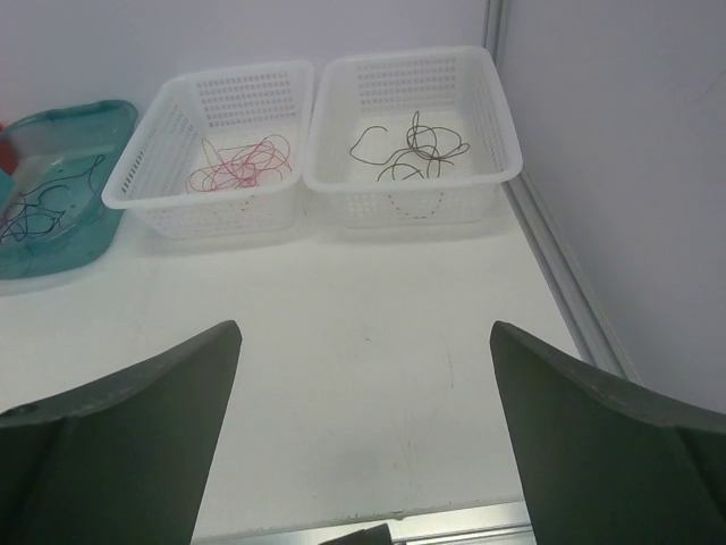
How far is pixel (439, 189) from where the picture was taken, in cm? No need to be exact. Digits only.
51
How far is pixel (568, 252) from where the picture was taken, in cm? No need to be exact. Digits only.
56
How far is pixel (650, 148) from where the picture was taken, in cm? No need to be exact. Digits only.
42
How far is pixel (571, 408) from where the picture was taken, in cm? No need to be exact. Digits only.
9
